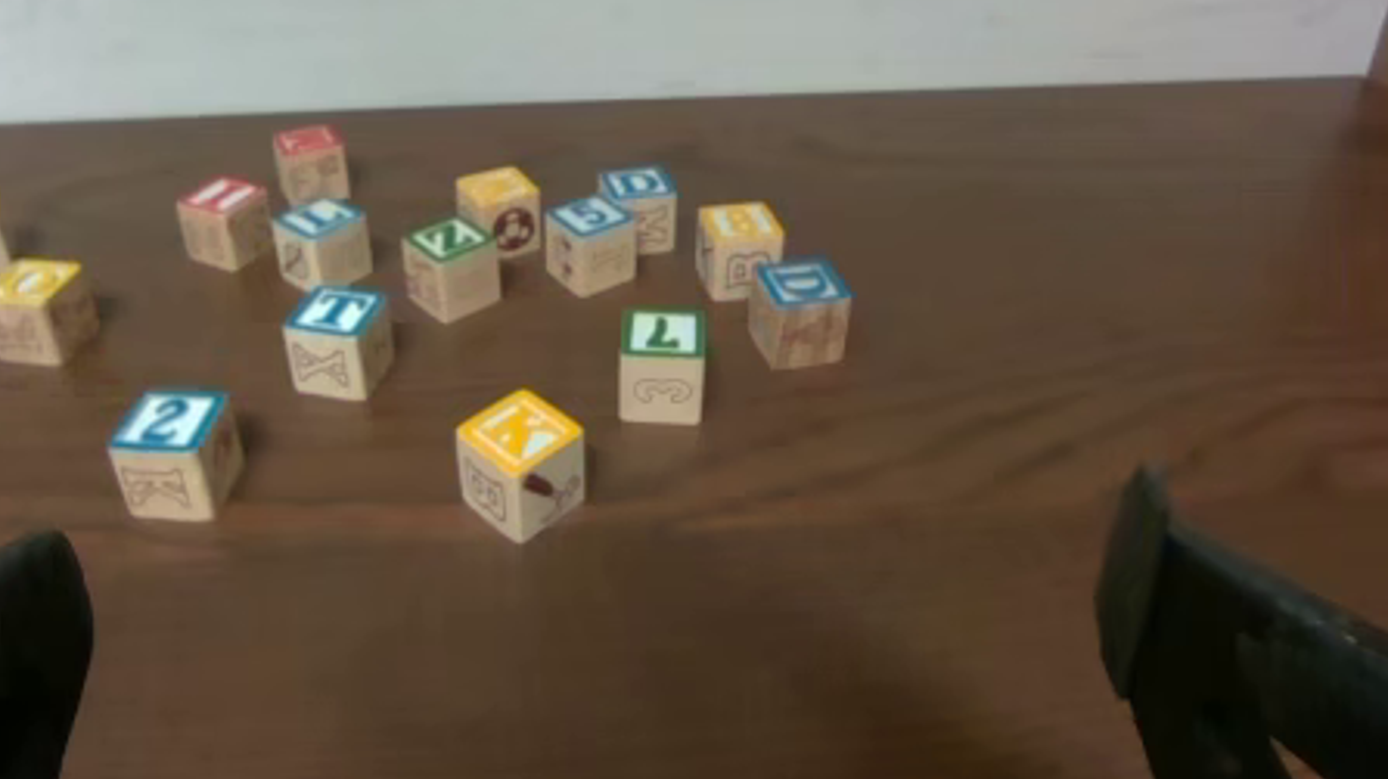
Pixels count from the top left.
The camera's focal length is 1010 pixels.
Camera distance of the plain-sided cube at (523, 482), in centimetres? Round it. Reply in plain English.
Looking through the camera, the plain-sided cube at (523, 482) is about 30 cm away.
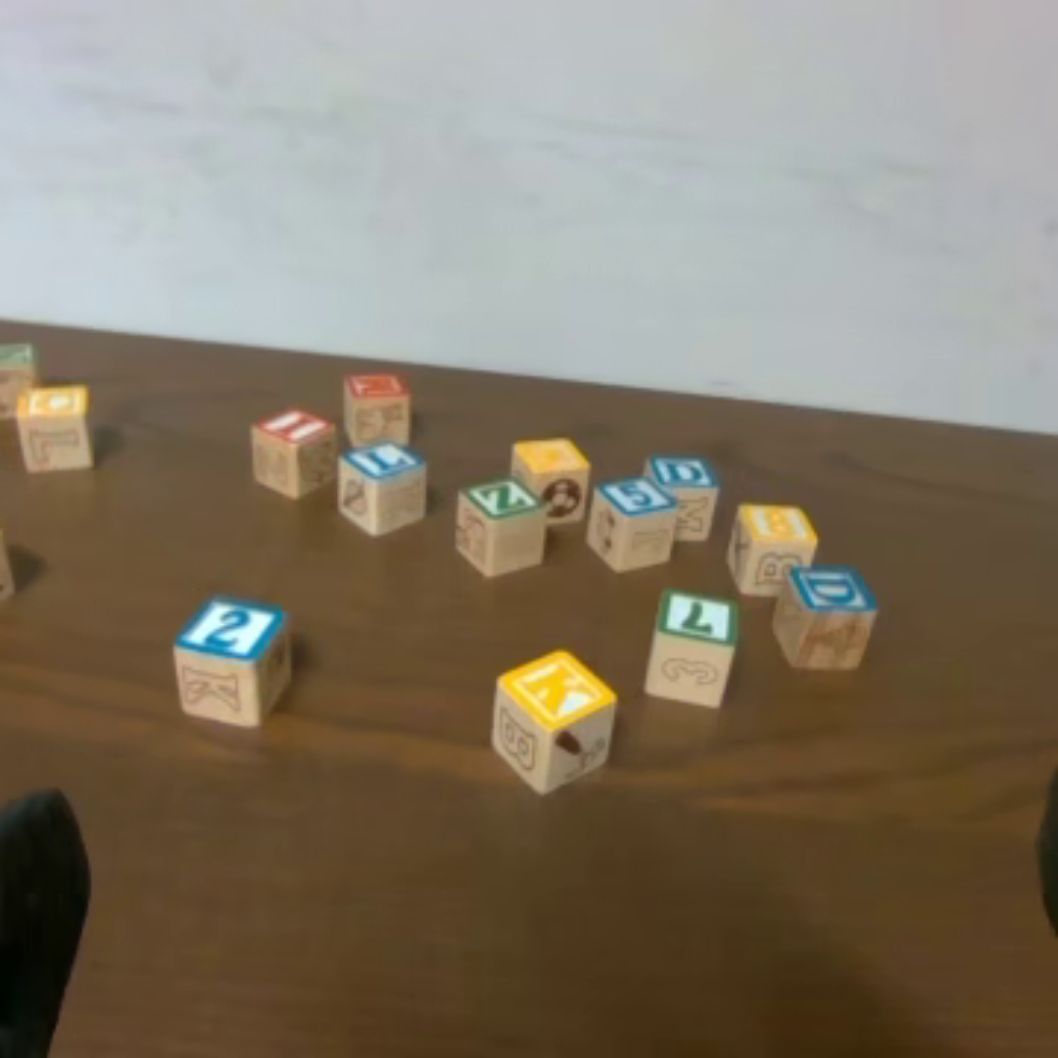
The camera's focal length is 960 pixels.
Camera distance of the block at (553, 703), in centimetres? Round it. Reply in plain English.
Looking through the camera, the block at (553, 703) is about 31 cm away.
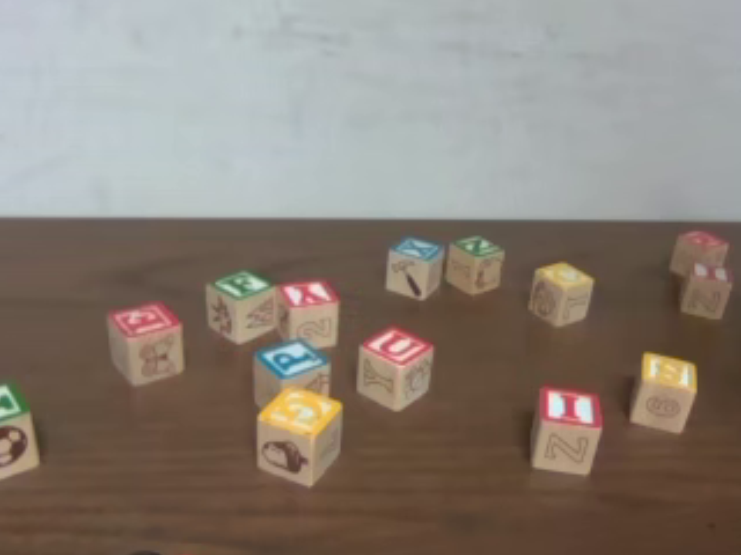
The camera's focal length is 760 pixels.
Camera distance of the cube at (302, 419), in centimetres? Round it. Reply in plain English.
Looking through the camera, the cube at (302, 419) is about 34 cm away.
